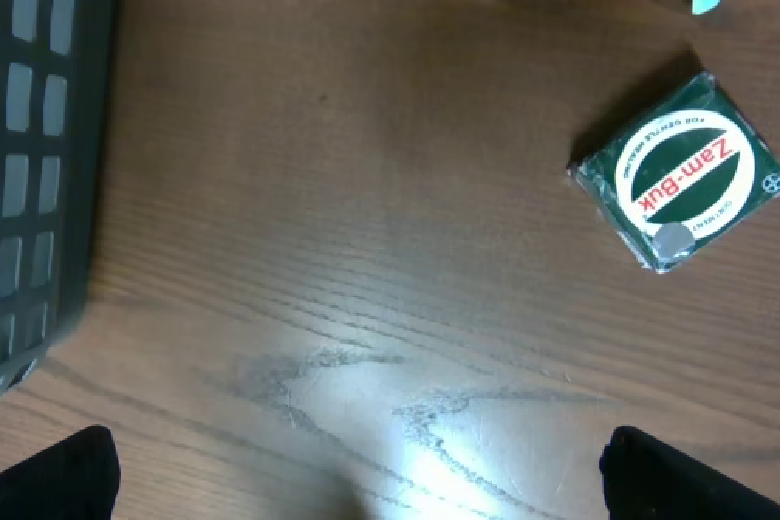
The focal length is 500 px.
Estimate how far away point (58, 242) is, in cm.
25.3
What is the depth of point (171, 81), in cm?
27.2
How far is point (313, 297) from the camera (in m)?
0.278
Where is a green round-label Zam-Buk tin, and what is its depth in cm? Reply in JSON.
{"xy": [686, 172], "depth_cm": 21.4}
